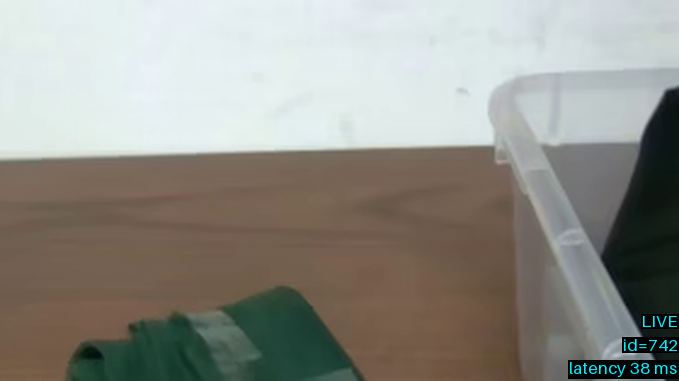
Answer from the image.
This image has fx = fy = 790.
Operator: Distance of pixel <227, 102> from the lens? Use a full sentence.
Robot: The range from the camera to pixel <227, 102> is 61.4 centimetres.
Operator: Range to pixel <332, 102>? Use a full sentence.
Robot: Pixel <332, 102> sits 60.5 centimetres from the camera.
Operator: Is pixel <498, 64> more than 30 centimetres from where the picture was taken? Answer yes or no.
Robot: yes
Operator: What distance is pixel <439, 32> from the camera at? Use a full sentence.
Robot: Pixel <439, 32> has a depth from the camera of 57.2 centimetres.
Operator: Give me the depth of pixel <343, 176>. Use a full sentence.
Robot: The image puts pixel <343, 176> at a depth of 58.4 centimetres.
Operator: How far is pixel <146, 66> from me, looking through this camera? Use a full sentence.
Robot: Pixel <146, 66> is at a depth of 60.8 centimetres.
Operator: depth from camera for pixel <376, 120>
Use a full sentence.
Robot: Relative to the camera, pixel <376, 120> sits at a depth of 60.7 centimetres.
